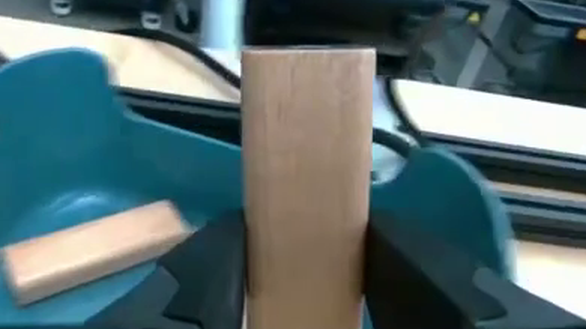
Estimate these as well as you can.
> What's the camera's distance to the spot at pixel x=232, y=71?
The spot at pixel x=232, y=71 has a depth from the camera of 369mm.
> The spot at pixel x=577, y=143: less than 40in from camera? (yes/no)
Yes
